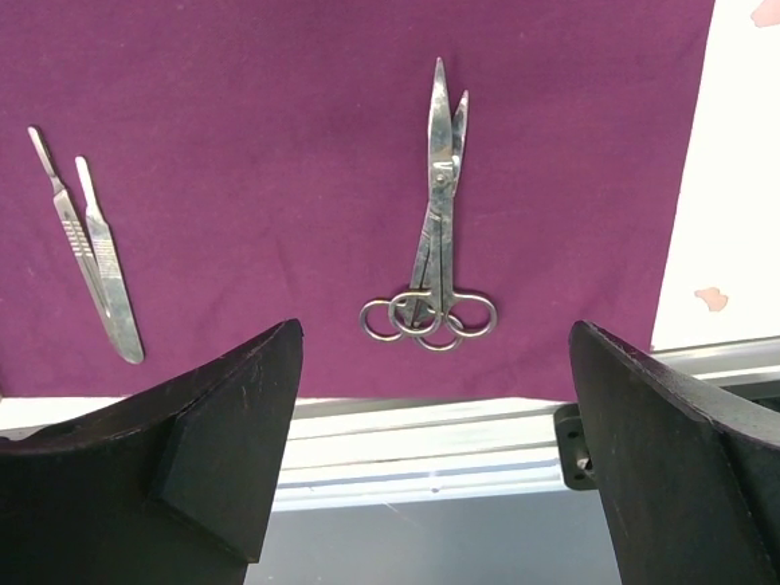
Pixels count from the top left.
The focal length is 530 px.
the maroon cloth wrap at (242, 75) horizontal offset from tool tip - left by 0.077 m
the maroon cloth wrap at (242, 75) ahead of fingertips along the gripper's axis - 0.110 m
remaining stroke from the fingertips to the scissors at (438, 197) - 0.087 m
